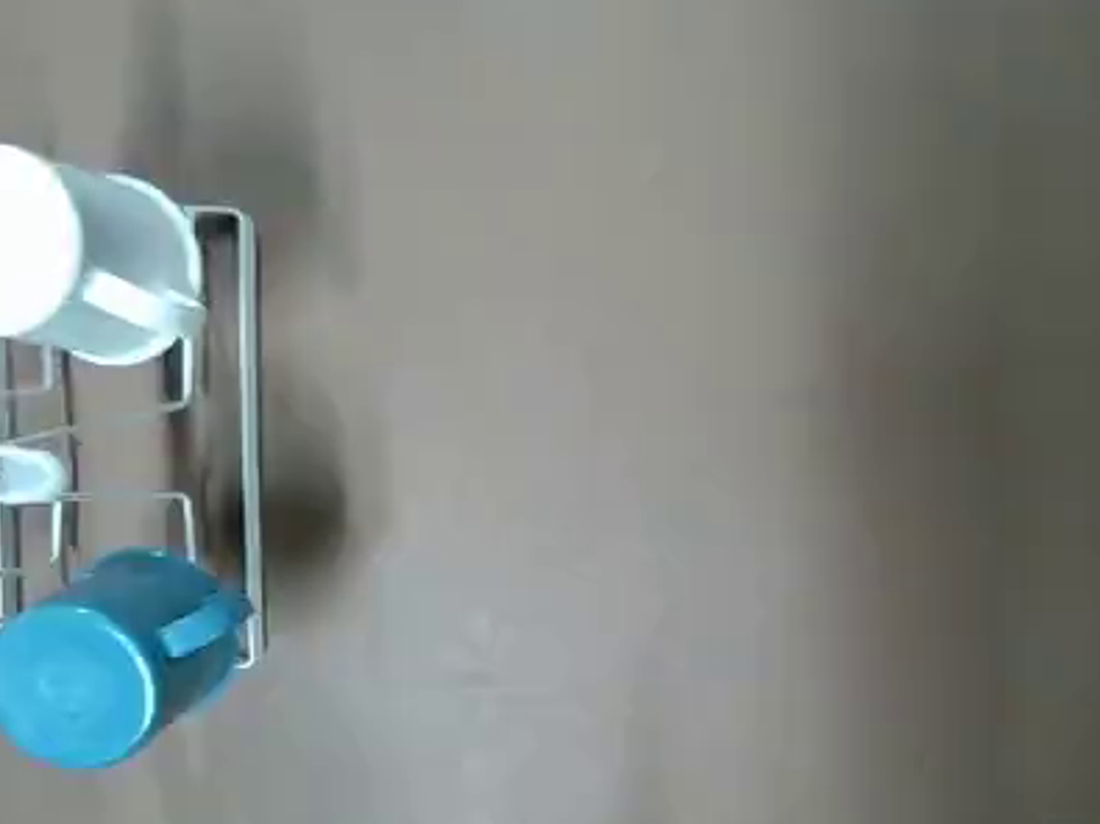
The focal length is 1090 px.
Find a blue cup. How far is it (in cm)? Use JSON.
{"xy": [132, 644], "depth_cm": 39.0}
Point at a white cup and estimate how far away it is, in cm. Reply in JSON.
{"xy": [37, 251], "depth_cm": 36.9}
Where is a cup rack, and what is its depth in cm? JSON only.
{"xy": [26, 474], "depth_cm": 38.7}
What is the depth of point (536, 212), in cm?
52.5
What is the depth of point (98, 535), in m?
0.549
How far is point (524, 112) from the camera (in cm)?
51.8
